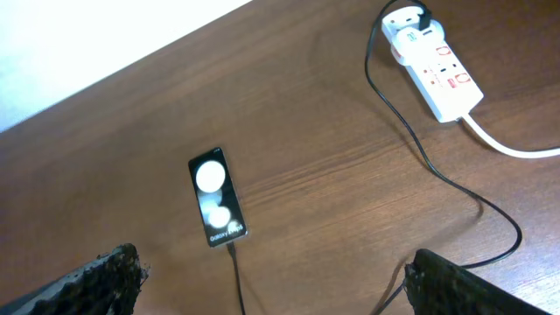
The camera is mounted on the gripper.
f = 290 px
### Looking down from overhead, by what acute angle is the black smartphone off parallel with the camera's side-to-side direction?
70°

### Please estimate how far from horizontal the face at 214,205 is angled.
1°

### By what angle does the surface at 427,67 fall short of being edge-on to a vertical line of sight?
87°

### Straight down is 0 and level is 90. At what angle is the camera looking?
23°

